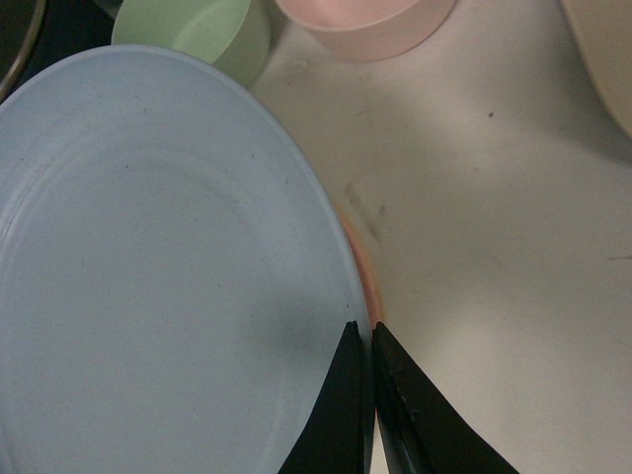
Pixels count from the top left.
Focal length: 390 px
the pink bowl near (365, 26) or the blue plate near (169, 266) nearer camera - The blue plate.
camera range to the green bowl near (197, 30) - 30.0 cm.
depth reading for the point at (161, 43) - 29.7 cm.
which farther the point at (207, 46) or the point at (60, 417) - The point at (207, 46).
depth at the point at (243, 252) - 13.4 cm.
